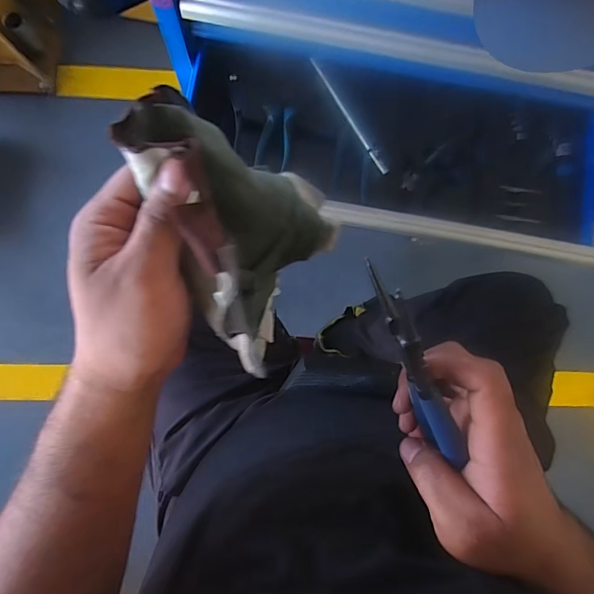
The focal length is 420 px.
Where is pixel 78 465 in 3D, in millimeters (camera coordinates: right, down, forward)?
(-119, 92, 229)

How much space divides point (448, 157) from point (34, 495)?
2.006ft

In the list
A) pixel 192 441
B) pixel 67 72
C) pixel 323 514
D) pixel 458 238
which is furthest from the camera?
pixel 67 72

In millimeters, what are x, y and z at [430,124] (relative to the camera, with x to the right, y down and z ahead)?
(194, -250, 609)

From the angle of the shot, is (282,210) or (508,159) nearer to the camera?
(282,210)

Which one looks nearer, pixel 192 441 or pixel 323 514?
pixel 323 514

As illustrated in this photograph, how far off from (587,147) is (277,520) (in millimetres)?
661

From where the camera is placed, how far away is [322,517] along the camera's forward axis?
26.1cm

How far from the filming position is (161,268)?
0.200 meters

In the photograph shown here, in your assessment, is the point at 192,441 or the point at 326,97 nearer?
the point at 192,441

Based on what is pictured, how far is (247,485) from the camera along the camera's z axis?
31.1 centimetres

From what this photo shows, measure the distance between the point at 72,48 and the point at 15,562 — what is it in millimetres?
1453

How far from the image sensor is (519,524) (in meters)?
0.212

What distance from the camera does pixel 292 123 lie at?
613mm

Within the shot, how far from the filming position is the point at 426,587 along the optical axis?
217 millimetres

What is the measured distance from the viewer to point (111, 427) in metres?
0.228

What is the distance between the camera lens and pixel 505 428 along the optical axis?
0.703 feet

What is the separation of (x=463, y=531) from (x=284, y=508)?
11.4 cm

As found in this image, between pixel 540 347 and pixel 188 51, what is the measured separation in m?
0.649

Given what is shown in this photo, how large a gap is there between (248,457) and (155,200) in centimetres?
23.1

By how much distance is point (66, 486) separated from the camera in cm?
23.3

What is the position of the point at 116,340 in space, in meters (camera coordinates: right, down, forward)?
(-0.088, 0.021, 0.205)

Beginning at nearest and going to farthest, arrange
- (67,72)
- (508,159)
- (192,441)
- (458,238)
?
1. (192,441)
2. (458,238)
3. (508,159)
4. (67,72)
